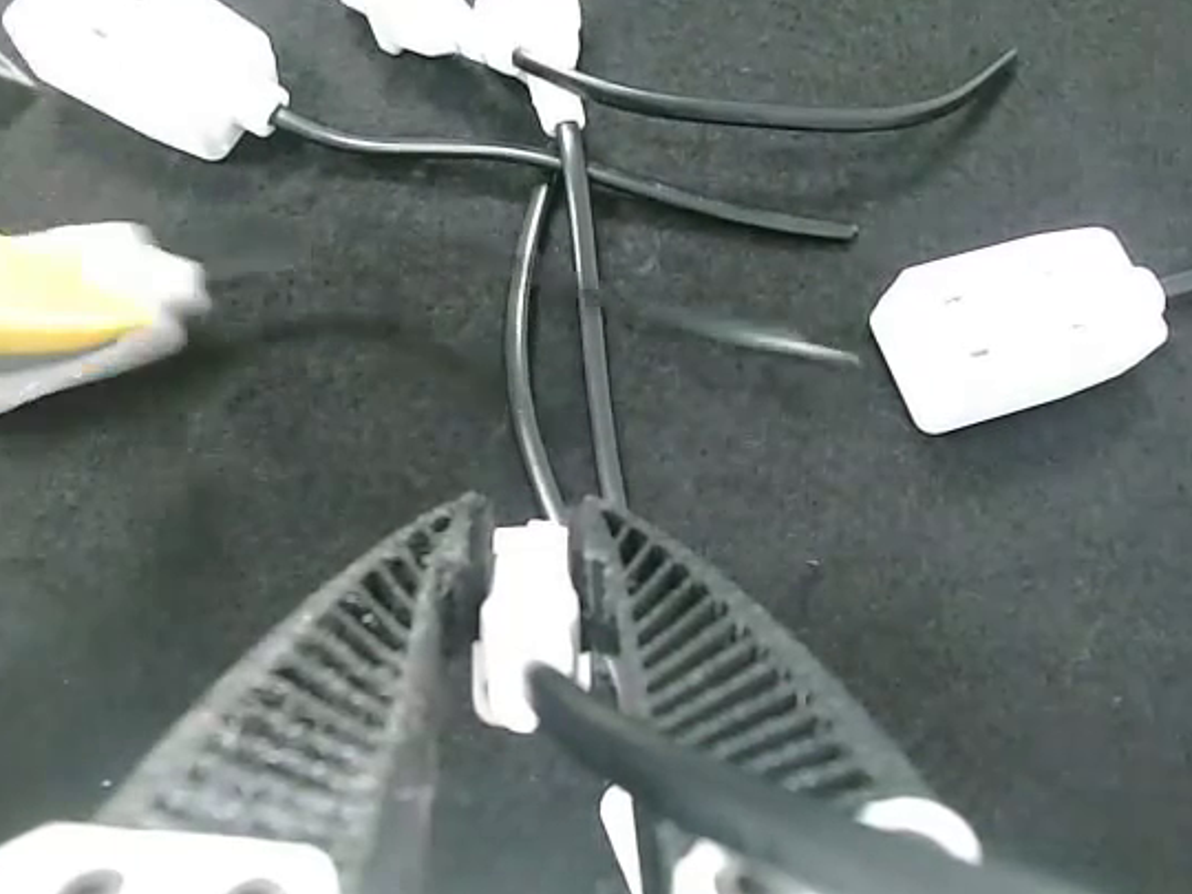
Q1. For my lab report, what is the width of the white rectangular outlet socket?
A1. 3 centimeters

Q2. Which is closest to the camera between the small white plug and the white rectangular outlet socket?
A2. the small white plug

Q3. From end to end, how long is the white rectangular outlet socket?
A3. 5 centimeters

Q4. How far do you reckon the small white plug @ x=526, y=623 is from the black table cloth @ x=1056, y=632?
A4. 12 centimeters

